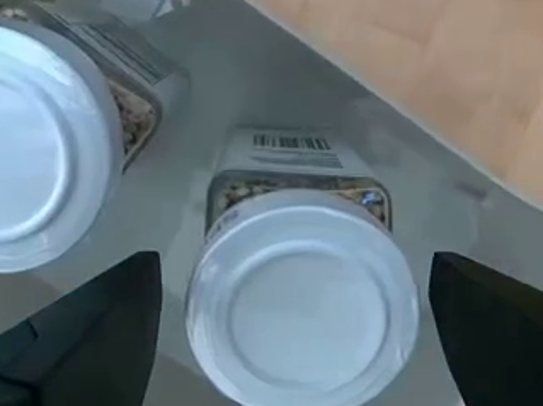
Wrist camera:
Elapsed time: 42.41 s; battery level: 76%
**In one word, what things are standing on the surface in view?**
Jars

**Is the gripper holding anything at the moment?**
No, its fingers are open on either side of a jar and don't appear to be holding it.

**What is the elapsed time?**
The elapsed time is 42.41 s.

**The point at [159, 155] and the upright white-topped jar at [302, 299]: distance? No need to be exact.**
~5 inches.

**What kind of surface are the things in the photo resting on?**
A smooth grey surface

